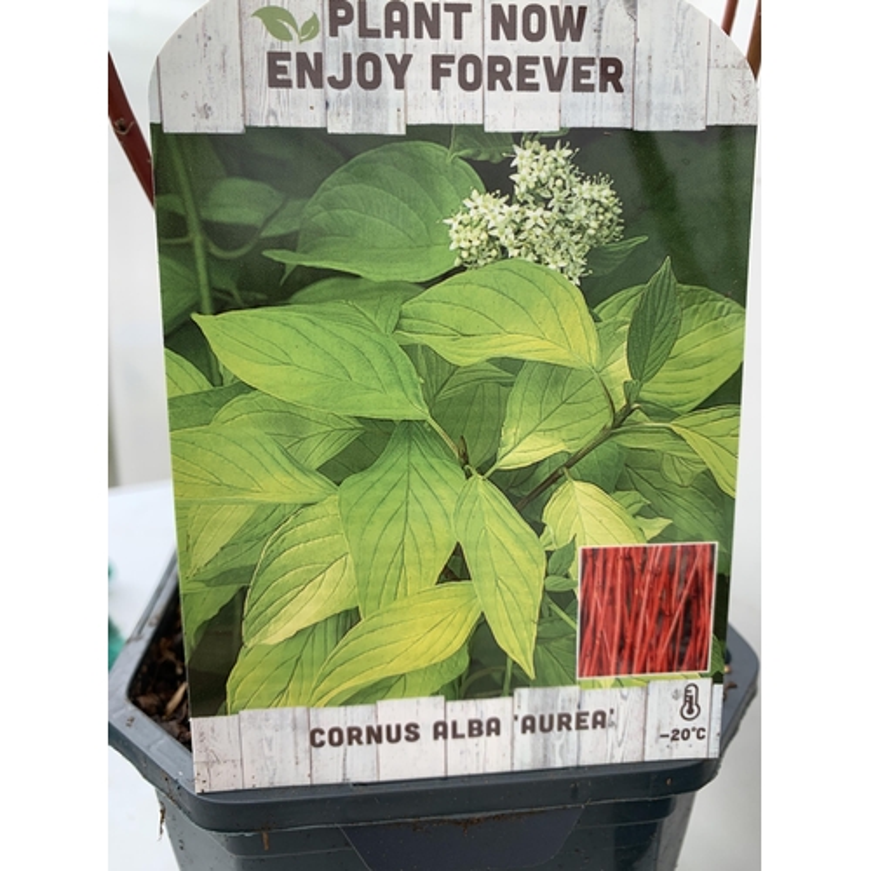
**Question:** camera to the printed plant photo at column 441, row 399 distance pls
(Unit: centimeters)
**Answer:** It's 26.9 cm away.

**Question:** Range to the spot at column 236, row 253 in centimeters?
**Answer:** 25.7 cm from the camera.

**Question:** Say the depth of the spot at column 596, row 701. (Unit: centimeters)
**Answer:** Looks like 28.5 cm.

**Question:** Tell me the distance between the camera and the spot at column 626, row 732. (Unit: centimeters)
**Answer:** Maybe 28.7 cm.

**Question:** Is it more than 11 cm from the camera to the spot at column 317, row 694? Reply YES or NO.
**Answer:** YES.

